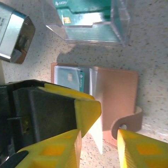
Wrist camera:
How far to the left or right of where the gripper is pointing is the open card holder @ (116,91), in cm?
Right 2.3 centimetres.
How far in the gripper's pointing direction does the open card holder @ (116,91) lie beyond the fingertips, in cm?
Around 8.5 centimetres.
